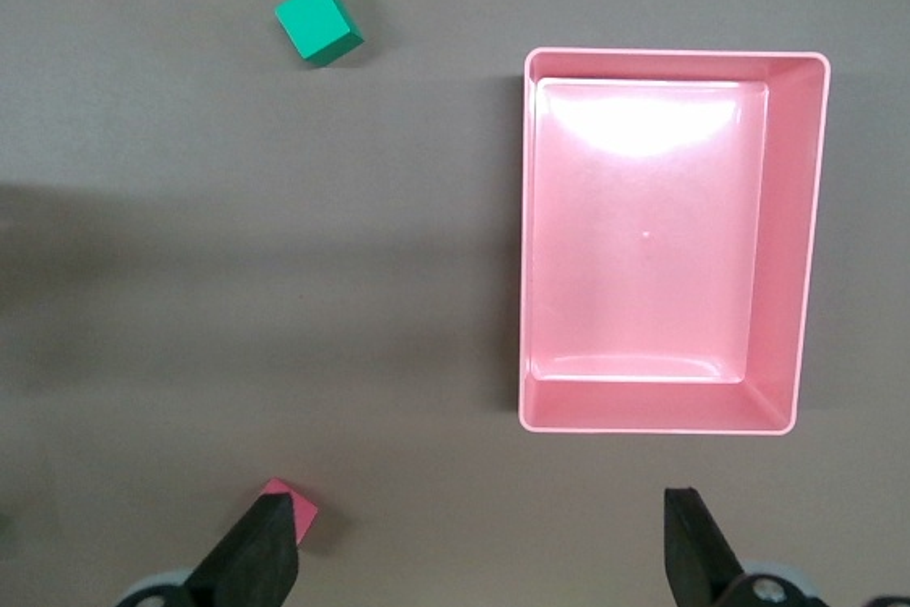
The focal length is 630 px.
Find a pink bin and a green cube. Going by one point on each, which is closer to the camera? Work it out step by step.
Pink bin: pixel (674, 159), depth ≈ 59.7 cm
Green cube: pixel (318, 25), depth ≈ 53.6 cm
Depths: 53.6 < 59.7
Closer to the camera: green cube
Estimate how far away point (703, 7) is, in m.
0.571
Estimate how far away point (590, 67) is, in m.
0.541
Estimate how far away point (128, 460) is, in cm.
66.6
